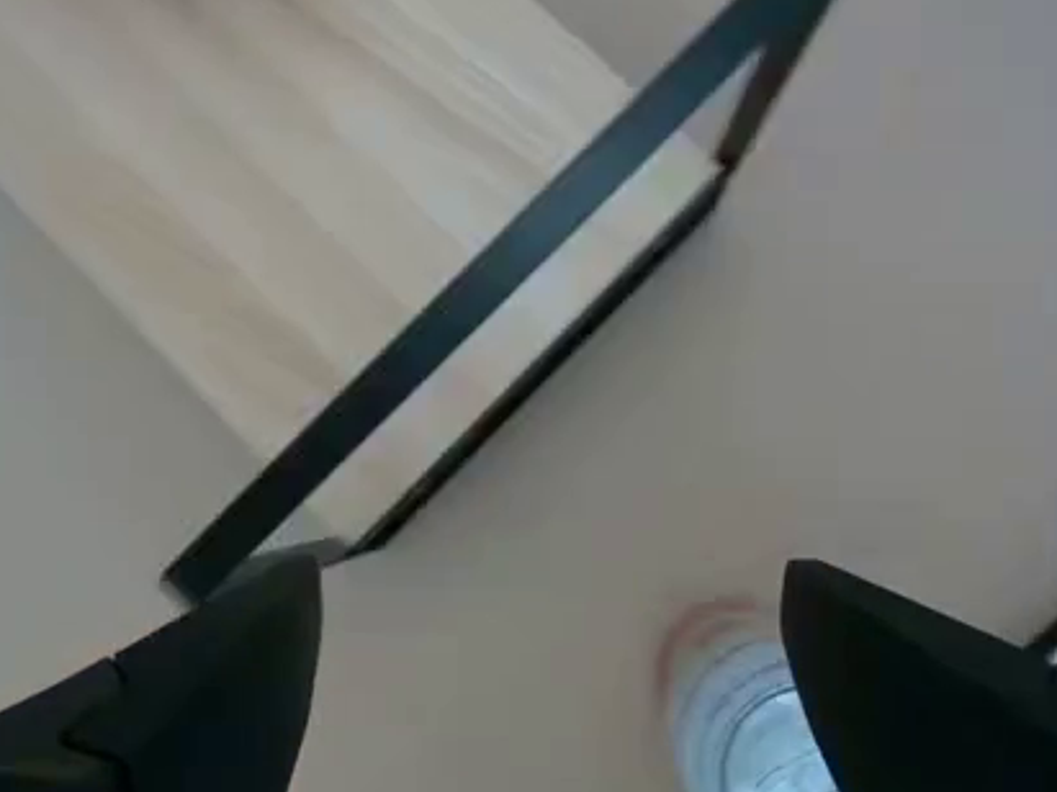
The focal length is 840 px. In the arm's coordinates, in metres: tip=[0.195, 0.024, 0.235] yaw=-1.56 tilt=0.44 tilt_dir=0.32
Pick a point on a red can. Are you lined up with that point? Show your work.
Red can: at (770, 757)
Going straight down, the gripper lands at: (590, 532)
Error right in the picture ~ 0.046 m
Error up in the picture ~ -0.053 m
Picture right, in the arm's axes = (cos(yaw), sin(yaw)) = (cos(-1.56), sin(-1.56)) = (0.011, -1.000)
Picture up, in the arm's axes = (-sin(yaw), cos(yaw)) = (1.000, 0.011)
Move = error right * picture right + error up * picture up = 0.046 * (0.011, -1.000) + (-0.053) * (1.000, 0.011) = (-0.052, -0.047) m
Goal = tip + move = (0.195, 0.024) + (-0.052, -0.047) = (0.143, -0.023) m
Distance to move = sqrt((-0.052)**2 + (-0.047)**2) = 0.070 m
Lined up (within 0.02 m)? 0.070 >= 0.02, so no
